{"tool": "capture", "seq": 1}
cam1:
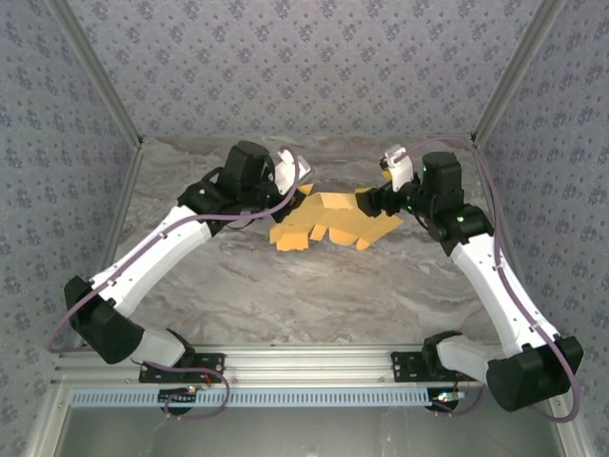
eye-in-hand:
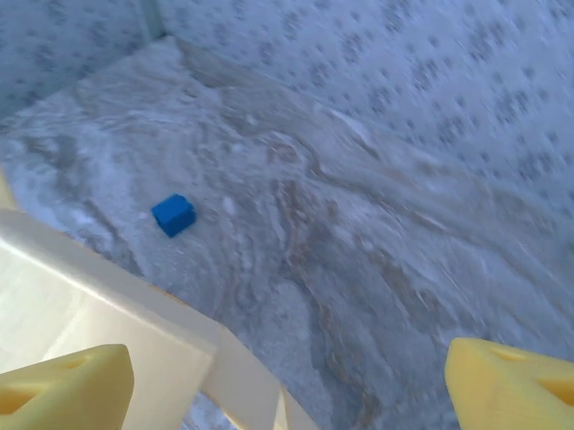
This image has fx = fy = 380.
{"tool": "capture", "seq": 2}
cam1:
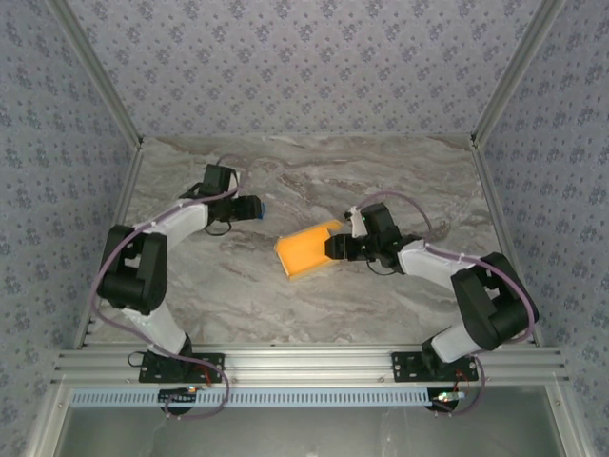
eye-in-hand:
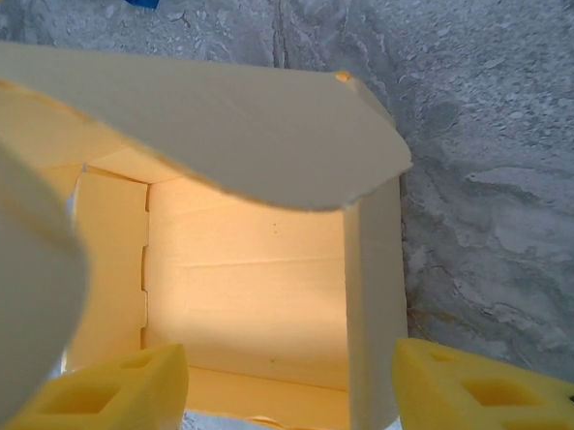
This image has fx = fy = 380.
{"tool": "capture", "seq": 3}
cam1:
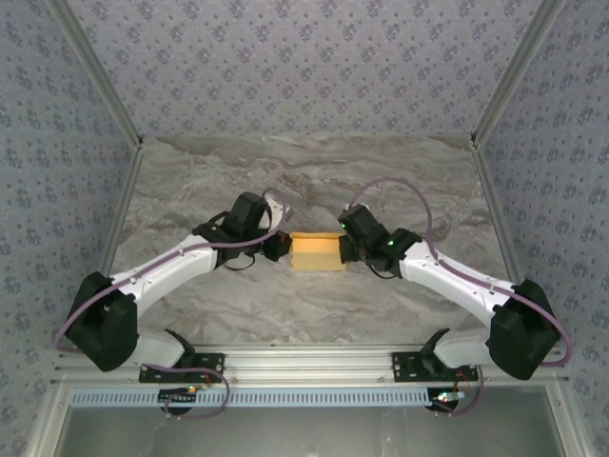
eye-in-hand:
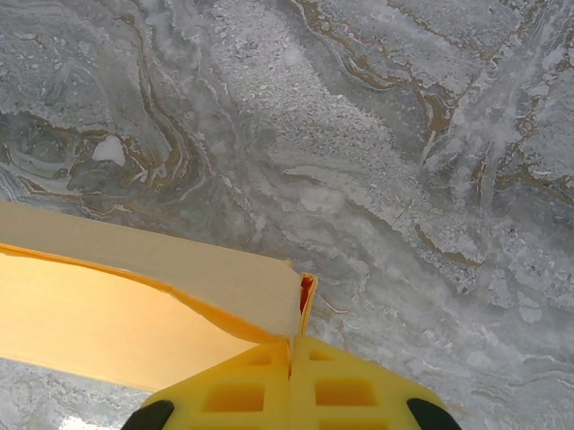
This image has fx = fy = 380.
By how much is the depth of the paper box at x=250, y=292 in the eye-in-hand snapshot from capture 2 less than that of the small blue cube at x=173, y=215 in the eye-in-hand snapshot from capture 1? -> 11.2 inches.
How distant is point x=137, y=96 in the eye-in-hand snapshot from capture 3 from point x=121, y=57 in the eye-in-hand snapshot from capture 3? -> About 1.2 inches.
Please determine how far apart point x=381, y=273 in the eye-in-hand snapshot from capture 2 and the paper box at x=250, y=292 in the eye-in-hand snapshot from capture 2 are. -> About 2.9 inches.
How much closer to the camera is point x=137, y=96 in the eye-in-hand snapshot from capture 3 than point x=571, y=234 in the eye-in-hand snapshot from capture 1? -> 8.9 inches.
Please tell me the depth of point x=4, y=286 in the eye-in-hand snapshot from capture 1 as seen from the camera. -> About 4.6 inches.
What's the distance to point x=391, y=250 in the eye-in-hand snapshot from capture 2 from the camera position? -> About 5.0 inches.
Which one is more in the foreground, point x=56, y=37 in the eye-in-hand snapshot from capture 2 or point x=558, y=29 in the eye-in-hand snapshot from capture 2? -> Point x=558, y=29 in the eye-in-hand snapshot from capture 2.
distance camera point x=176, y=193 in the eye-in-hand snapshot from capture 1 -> About 20.5 inches.
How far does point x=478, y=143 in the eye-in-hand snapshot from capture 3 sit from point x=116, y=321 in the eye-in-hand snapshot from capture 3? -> About 8.1 inches.
